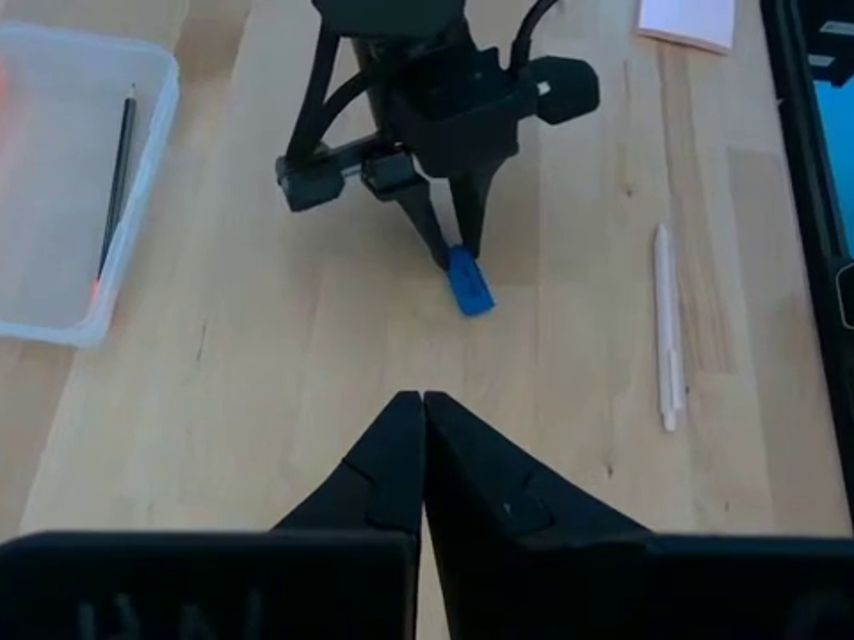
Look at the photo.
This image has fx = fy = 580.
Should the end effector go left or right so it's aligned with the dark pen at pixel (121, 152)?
Left.

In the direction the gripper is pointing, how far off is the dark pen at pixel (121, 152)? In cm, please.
32 cm.

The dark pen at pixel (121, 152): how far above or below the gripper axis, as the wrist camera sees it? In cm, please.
3 cm up.

